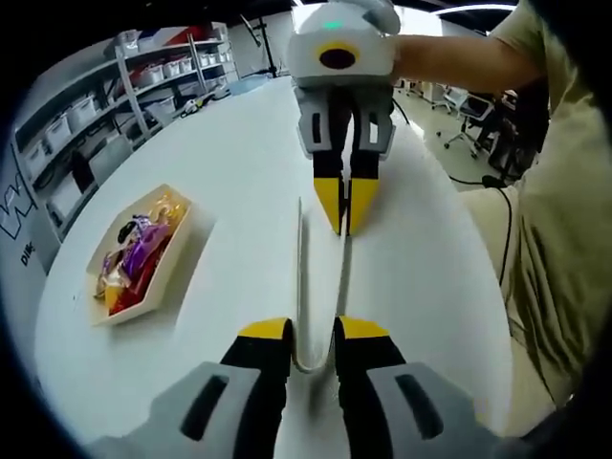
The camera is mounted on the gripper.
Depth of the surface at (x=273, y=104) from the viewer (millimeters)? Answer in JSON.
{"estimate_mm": 539}

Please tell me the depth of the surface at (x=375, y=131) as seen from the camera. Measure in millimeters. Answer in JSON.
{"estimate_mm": 138}

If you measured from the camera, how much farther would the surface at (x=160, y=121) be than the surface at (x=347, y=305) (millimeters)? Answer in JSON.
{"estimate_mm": 1212}

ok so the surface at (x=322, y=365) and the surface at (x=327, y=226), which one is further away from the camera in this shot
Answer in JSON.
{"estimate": "surface at (x=327, y=226)"}

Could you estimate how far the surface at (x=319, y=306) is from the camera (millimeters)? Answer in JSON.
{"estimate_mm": 131}

